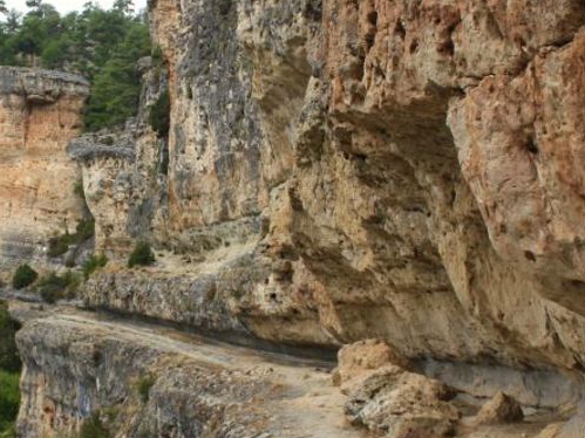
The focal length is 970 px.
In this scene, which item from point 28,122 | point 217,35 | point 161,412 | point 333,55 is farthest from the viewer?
point 28,122

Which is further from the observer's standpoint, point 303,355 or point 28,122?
point 28,122

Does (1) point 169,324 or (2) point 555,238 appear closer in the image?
(2) point 555,238

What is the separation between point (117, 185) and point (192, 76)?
37.2 feet

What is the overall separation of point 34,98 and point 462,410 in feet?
133

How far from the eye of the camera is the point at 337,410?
13.1 m

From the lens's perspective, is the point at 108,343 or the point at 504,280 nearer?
the point at 504,280

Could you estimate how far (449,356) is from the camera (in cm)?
1310

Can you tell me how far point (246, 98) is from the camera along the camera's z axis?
85.4ft

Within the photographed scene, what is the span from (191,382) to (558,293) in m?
11.6

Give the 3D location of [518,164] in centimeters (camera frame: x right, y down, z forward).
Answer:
(144, -36, 653)

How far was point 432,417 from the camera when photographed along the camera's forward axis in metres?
10.8

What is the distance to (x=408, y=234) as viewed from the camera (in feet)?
37.3

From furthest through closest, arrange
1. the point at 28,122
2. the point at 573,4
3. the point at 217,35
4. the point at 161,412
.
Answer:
the point at 28,122, the point at 217,35, the point at 161,412, the point at 573,4

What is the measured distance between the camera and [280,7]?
55.2 feet

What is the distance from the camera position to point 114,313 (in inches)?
1194

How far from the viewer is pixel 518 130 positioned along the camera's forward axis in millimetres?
6452

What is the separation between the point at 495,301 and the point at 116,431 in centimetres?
1075

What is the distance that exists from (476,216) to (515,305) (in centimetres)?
97

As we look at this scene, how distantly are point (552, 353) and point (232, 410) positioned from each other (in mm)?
6336

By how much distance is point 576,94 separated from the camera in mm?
5724

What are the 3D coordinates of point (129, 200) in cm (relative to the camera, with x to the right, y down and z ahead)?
(-656, -72, 3862)

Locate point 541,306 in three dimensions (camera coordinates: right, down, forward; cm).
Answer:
(223, 79, 934)
